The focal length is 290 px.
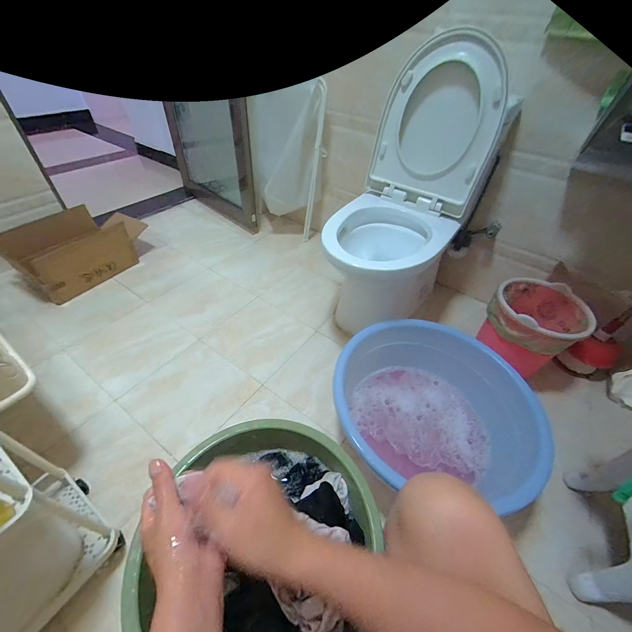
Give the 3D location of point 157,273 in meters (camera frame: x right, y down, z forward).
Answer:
(-0.661, -0.176, 1.220)

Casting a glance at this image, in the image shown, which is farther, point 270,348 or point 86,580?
point 270,348

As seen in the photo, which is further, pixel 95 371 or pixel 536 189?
pixel 536 189

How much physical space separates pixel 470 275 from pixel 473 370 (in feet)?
2.082

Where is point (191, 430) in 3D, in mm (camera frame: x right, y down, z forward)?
(-335, 309, 788)

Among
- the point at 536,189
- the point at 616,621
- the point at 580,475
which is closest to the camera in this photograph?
the point at 616,621

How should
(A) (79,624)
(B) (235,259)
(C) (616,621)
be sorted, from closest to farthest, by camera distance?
(A) (79,624)
(C) (616,621)
(B) (235,259)

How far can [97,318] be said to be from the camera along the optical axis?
40.44 inches

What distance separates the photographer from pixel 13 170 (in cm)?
103.4

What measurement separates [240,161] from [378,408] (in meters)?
1.163

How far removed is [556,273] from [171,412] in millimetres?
1439

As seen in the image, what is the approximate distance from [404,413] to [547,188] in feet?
2.817

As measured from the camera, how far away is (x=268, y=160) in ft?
4.122

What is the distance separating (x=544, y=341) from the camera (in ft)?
2.661

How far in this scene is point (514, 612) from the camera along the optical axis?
239mm

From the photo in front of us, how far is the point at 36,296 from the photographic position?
1.040 meters

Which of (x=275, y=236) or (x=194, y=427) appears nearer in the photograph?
(x=194, y=427)

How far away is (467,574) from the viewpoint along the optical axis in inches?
11.24

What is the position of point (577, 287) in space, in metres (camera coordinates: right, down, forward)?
(0.986, -0.106, 1.103)

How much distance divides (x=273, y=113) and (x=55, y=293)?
40.92 inches

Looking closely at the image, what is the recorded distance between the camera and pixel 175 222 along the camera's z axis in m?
1.530

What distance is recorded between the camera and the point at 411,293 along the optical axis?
119.1cm

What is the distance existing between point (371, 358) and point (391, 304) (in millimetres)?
261
